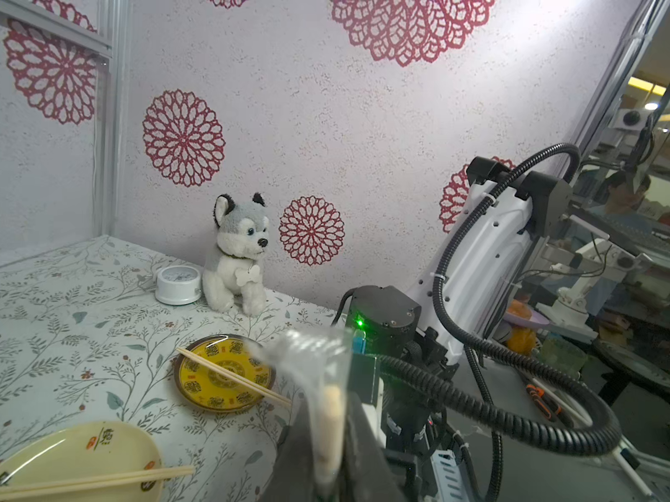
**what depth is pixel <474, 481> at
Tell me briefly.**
15.6 in, roughly.

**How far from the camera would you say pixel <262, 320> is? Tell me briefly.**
It's roughly 24.4 in from the lens.

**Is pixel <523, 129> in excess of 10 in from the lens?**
yep

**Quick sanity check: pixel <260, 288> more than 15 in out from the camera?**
yep

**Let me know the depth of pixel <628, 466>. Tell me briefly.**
It's 20.6 in away.

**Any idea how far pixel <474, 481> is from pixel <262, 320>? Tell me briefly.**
Around 17.7 in, point to point.

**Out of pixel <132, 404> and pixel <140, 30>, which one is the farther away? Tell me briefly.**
Pixel <140, 30> is deeper.

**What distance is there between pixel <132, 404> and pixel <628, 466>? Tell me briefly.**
Approximately 33.3 in.

